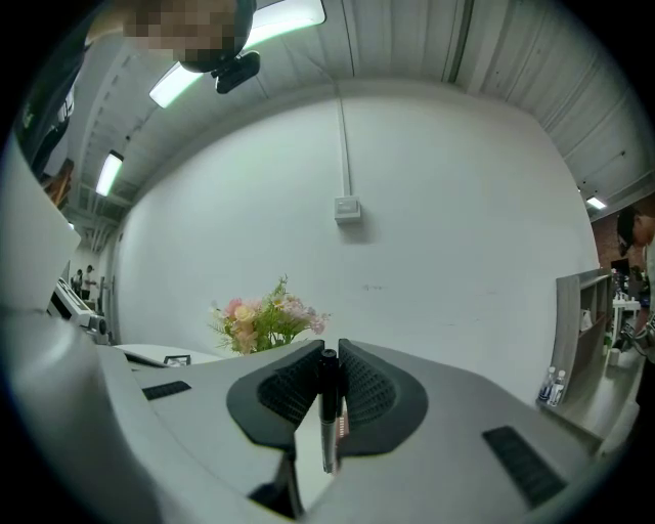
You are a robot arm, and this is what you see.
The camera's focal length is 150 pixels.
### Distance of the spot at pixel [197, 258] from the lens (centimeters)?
68.2 cm or so.

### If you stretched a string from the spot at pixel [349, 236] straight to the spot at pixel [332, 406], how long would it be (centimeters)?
It comes to 49.0 cm.

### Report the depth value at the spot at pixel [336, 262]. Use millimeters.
Roughly 525 mm from the viewpoint.

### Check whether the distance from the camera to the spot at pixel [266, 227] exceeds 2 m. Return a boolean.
false

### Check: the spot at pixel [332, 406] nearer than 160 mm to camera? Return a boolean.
true

